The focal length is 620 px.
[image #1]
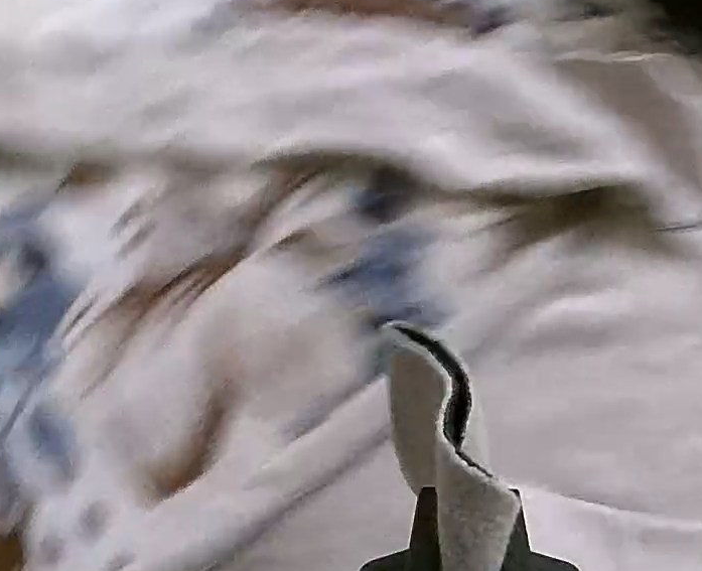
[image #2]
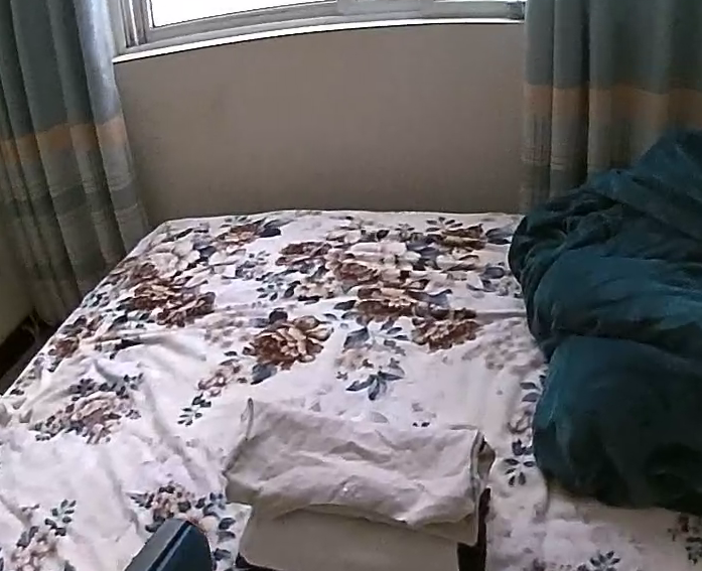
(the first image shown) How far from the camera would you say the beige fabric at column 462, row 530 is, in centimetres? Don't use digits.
Eight centimetres.
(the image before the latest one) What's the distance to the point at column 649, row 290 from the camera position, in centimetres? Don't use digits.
Twenty-one centimetres.
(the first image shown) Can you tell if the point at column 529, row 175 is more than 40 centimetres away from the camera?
No.
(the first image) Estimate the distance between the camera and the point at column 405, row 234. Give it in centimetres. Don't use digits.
Twenty-one centimetres.
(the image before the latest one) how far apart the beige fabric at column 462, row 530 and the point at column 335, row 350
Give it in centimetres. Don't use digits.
Eleven centimetres.
